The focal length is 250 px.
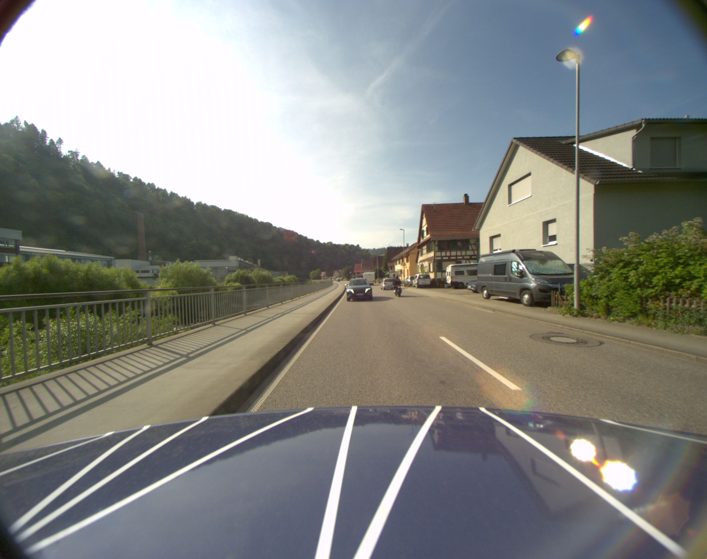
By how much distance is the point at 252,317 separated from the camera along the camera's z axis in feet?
32.9

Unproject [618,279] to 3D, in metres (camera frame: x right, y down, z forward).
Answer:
(7.08, -0.08, 6.67)

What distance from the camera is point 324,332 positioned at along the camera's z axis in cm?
799

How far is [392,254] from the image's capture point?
2898 inches

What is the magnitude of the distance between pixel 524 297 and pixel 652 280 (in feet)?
15.1

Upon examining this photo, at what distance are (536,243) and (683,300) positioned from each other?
8.54 m

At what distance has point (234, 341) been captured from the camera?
6.34 metres

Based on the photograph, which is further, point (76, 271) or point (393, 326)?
point (76, 271)

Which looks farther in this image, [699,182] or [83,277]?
[83,277]

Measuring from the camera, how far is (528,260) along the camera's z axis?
10740 mm

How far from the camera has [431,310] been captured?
12.1m

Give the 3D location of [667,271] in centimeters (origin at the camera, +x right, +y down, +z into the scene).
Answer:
(715, -23, 567)

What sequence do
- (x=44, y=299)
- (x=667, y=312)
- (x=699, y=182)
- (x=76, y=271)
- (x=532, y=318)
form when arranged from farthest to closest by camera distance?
1. (x=76, y=271)
2. (x=44, y=299)
3. (x=699, y=182)
4. (x=532, y=318)
5. (x=667, y=312)

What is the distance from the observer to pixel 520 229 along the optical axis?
568 inches

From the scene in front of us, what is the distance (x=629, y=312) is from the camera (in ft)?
20.8

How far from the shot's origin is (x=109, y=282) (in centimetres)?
3189

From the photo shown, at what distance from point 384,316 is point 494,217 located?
38.7 feet

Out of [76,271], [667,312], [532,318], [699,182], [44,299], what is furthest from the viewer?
[76,271]

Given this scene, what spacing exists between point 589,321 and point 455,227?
82.3 feet

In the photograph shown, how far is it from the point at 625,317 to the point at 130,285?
50187 mm

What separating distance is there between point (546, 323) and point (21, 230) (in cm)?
7047

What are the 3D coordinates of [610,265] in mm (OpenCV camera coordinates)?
(6880, -440, 6692)

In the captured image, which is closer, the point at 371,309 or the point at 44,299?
the point at 371,309
